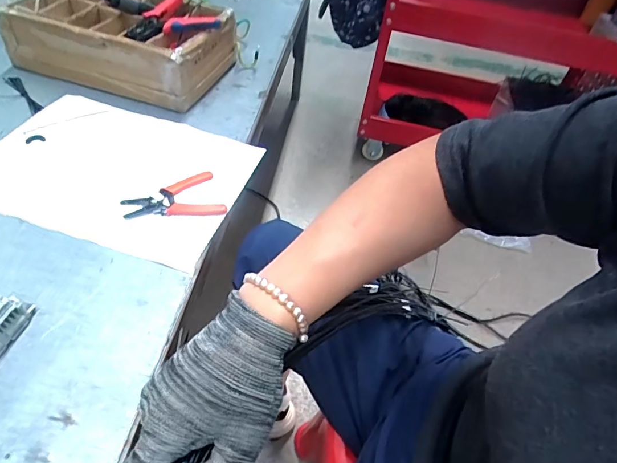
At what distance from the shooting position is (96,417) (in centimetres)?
45.0

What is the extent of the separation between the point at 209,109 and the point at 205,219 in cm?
31.2

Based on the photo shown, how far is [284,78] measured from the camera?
5.803ft

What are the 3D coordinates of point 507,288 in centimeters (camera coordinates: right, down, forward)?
(53.8, 15.3, 112.8)

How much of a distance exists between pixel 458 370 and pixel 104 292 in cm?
44.0

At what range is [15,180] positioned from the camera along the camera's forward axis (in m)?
0.685

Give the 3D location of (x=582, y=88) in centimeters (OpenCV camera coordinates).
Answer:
(92.5, -48.2, 138.4)

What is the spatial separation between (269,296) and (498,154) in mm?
176

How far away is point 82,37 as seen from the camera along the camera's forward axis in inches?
31.36

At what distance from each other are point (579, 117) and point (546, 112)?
0.030 m

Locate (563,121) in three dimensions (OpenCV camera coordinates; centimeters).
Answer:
(15.2, -6.5, 24.4)

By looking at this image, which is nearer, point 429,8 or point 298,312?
point 298,312

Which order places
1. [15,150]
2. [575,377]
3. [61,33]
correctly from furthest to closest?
1. [61,33]
2. [15,150]
3. [575,377]

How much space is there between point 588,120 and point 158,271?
51.8 cm

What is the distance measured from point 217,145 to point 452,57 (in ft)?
7.147

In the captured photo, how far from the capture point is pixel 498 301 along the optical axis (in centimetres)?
114.5

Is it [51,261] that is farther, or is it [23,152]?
[23,152]

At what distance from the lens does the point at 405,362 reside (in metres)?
0.527

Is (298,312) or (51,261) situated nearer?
(298,312)

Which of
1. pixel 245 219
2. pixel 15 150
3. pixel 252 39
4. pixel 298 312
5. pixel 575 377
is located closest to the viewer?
pixel 575 377

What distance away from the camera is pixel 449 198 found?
11.70 inches

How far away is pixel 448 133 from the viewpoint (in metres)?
0.305

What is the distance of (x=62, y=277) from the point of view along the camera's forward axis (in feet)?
1.840
